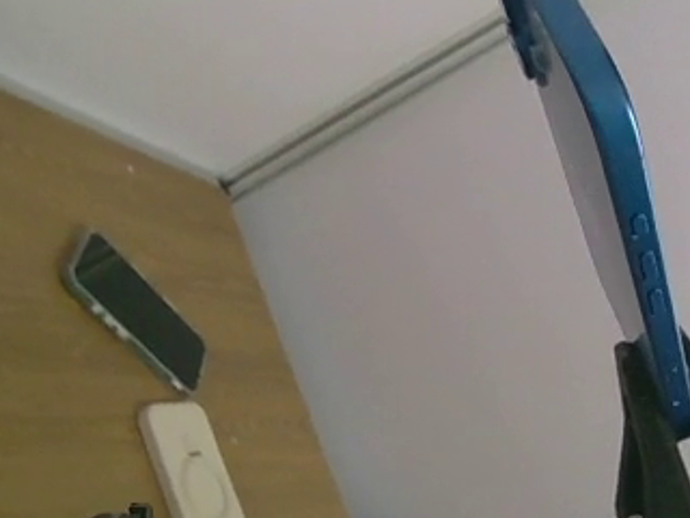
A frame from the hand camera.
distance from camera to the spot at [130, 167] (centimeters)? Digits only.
84.7
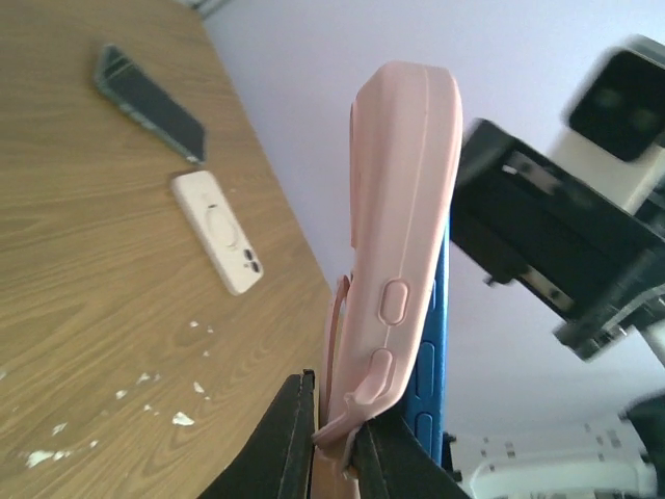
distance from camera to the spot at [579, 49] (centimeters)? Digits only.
59.5
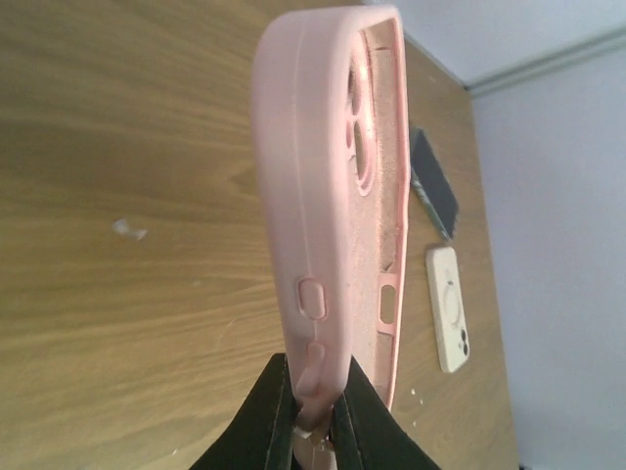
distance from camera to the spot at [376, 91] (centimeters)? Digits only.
10.1
